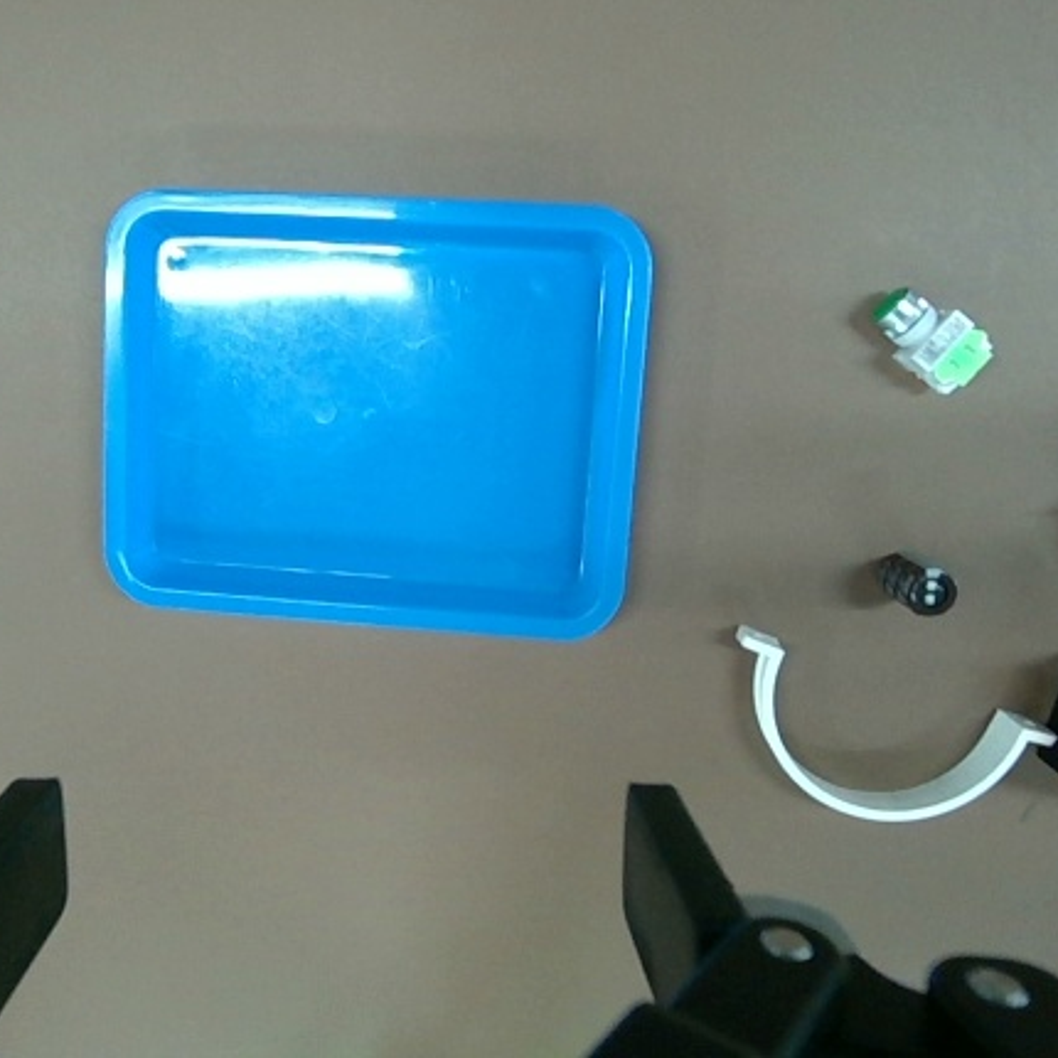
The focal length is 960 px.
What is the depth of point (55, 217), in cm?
61.8
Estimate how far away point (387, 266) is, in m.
0.60
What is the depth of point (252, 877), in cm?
67.7
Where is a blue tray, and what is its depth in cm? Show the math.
Location: (377, 399)
Opposite edges: (107, 387), (637, 427)
Span in pixels = sqrt((637 - 107)^2 + (427 - 387)^2) = 532 px
True span ≈ 33.1 cm
Distance from the camera = focal length * true span / span in pixels = 960 * 33.1 / 532 = 59.7 cm
